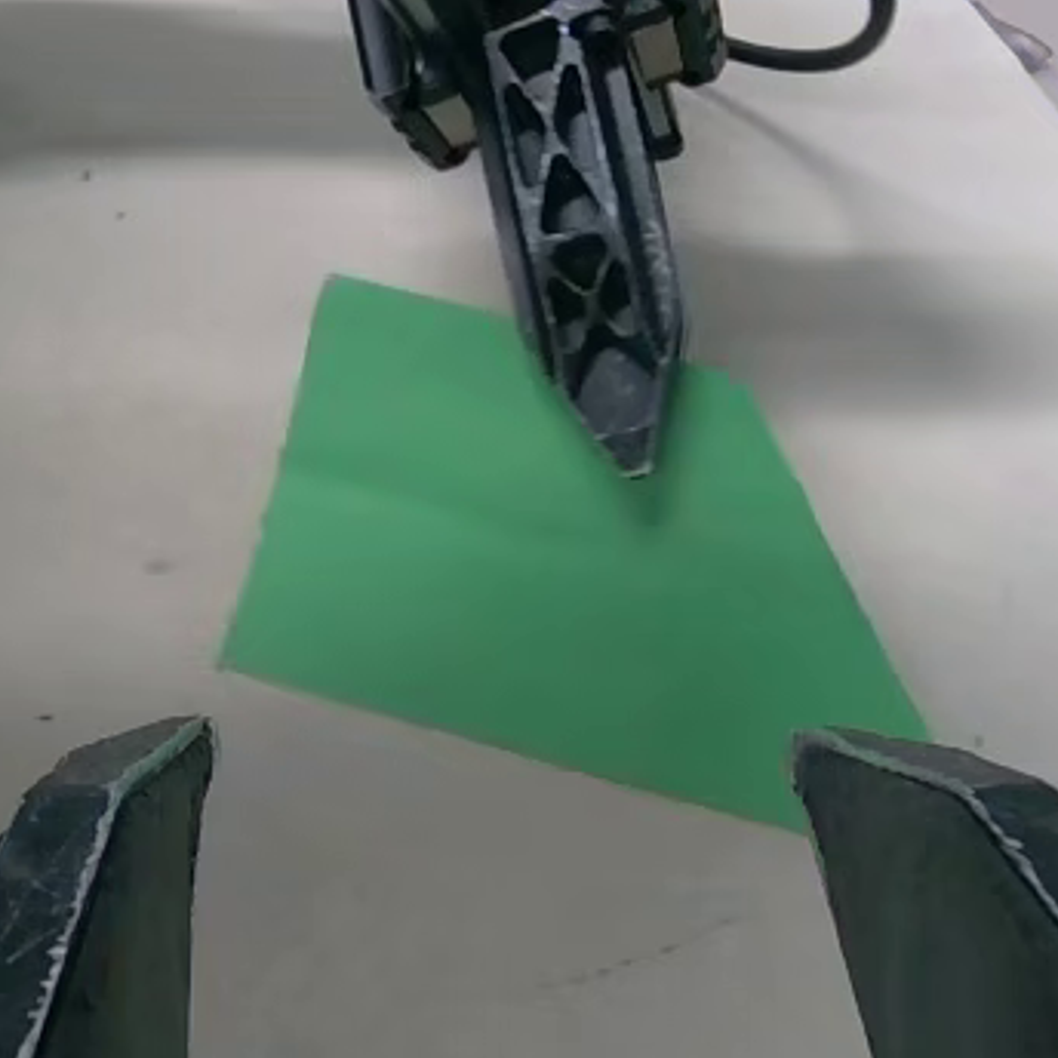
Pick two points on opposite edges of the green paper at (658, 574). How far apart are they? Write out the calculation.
True size ≈ 11.4 cm
Opposite edges: (282, 472), (875, 634)
Size in the image = √((875 − 282)² + (634 − 472)²) = 615 px
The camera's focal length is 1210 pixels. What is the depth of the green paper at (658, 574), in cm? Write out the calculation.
Depth = focal length × true size / size in the image = 1210 × 11.4 / 615 = 22.4 cm
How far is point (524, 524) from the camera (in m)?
0.225
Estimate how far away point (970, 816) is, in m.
0.076
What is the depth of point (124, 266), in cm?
25.4
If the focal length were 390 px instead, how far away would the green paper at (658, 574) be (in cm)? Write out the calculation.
Depth = focal length × true size / size in the image = 390 × 11.4 / 615 = 7.2 cm
